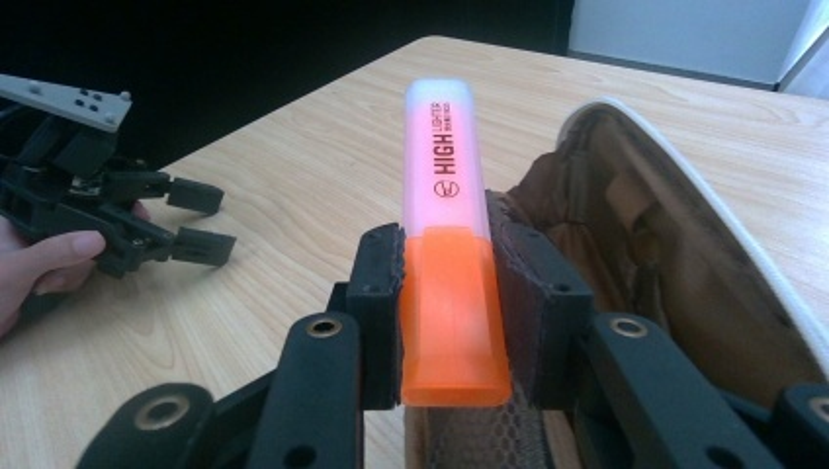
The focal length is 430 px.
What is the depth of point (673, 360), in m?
0.061
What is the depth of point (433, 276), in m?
0.092
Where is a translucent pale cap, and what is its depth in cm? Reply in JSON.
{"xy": [442, 159], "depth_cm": 12.2}
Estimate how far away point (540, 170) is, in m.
0.253
